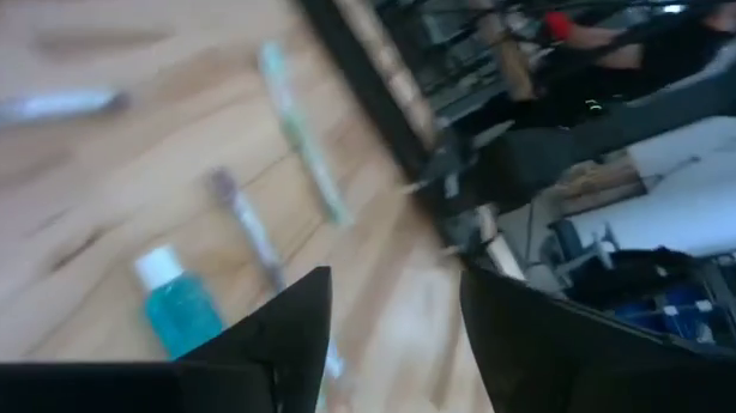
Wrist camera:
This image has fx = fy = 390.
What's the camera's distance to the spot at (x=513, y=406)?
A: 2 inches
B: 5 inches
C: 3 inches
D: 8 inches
C
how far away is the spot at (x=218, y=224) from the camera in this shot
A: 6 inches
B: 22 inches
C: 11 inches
C
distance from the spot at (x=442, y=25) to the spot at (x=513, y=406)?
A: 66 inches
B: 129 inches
B
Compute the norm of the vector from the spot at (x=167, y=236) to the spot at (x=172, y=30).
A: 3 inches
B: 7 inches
B
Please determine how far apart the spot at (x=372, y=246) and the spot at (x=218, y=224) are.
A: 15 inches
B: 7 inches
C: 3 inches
B
